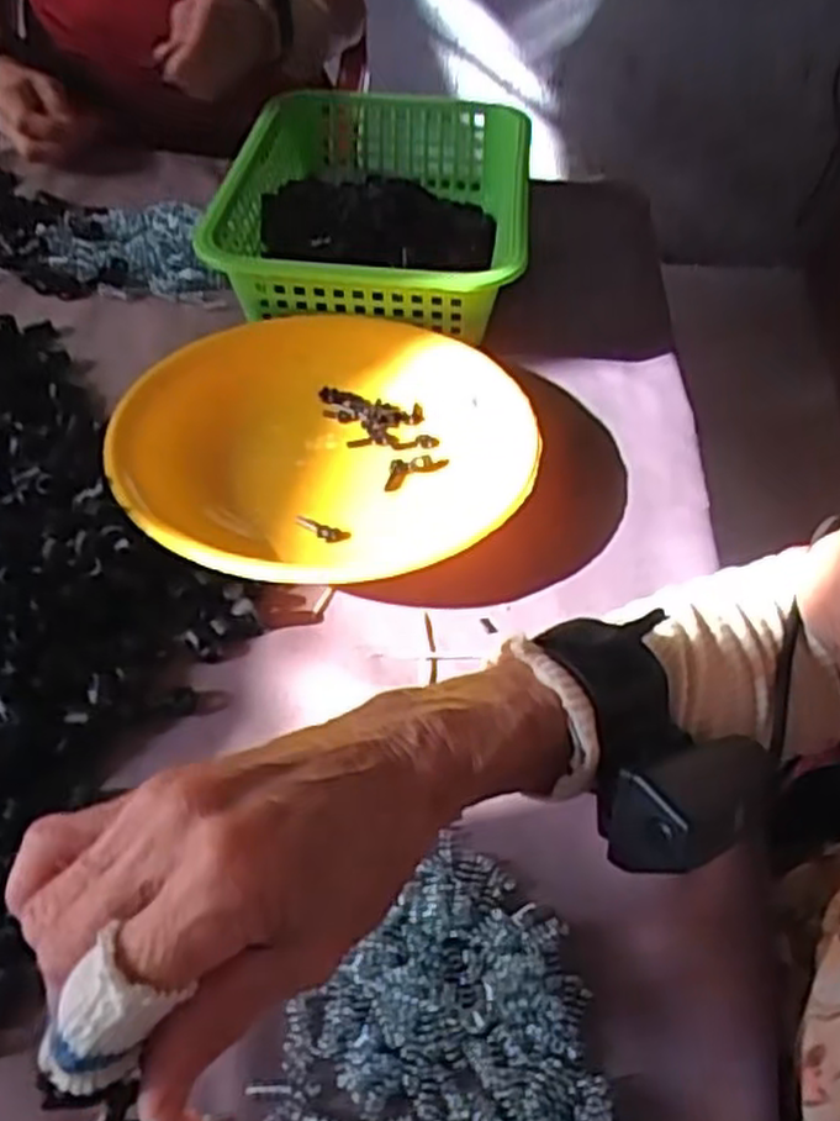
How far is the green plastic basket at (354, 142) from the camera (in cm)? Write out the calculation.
Edges: (194, 231), (529, 229)
Actual span ≈ 26.1 cm
Span in the image = √((529 − 194)² + (231 − 229)²) = 335 px
Focal length ≈ 920 px
Distance = focal length × actual span ÷ span in the image = 920 × 26.1 ÷ 335 = 71.7 cm
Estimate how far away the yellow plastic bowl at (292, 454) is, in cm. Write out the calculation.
Edges: (102, 449), (541, 449)
Actual span ≈ 26.5 cm
Span in the image = 541 − 102 = 439 px
Distance = focal length × actual span ÷ span in the image = 920 × 26.5 ÷ 439 = 55.5 cm
